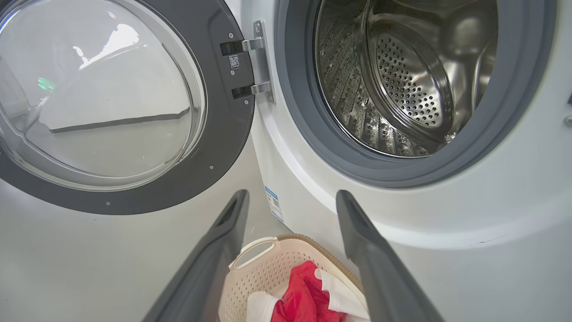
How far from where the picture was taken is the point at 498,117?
18.1cm

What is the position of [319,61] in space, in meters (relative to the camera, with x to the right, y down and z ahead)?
(0.067, -0.232, 0.432)

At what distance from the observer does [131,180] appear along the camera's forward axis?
16.69 inches

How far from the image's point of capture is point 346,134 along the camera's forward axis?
45.2cm

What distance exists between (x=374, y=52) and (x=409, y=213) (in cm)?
52.1

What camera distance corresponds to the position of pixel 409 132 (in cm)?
58.8

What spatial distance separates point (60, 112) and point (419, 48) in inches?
28.28

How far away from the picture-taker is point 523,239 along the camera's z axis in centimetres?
18.8

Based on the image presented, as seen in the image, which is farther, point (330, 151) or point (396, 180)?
point (330, 151)

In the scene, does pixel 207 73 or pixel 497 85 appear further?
pixel 207 73

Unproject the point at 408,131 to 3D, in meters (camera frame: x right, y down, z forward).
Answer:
(0.334, -0.129, 0.589)

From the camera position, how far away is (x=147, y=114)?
375 millimetres

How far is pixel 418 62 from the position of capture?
0.523 meters

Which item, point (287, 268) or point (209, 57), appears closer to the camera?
point (209, 57)

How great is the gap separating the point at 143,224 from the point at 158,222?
55 millimetres

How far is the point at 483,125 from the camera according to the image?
0.631ft

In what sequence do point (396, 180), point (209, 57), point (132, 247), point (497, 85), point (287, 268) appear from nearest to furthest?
1. point (497, 85)
2. point (396, 180)
3. point (209, 57)
4. point (287, 268)
5. point (132, 247)

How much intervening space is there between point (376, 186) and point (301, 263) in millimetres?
273

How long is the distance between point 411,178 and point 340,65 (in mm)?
459

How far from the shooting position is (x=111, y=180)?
0.404 m

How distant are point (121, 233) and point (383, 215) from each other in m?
0.824

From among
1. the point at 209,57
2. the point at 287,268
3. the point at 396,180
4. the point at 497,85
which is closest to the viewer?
the point at 497,85

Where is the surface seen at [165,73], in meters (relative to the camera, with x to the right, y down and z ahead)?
(-0.199, -0.175, 0.358)
